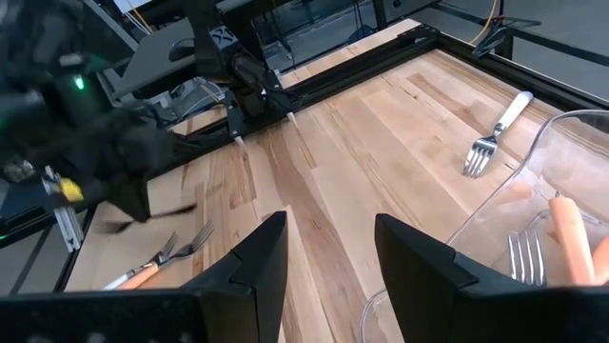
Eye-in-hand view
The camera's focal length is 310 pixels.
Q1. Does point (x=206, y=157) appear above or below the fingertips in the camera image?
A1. above

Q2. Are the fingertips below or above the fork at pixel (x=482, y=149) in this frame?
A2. below

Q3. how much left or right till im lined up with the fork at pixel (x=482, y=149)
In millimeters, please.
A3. 198 right

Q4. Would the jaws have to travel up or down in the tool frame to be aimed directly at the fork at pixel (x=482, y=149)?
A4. down

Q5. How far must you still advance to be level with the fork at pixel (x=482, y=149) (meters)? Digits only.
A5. 0.262

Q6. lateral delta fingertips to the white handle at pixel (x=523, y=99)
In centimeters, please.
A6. 27.4 right

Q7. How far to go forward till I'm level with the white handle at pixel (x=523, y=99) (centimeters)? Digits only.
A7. 32.1

